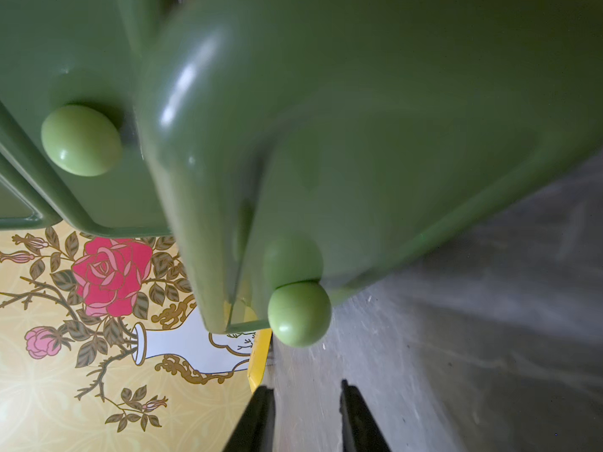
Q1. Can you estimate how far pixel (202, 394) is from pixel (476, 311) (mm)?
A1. 536

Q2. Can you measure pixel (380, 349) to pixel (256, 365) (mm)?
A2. 278

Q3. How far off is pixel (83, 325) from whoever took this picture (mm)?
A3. 441

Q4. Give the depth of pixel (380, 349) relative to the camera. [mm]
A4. 122

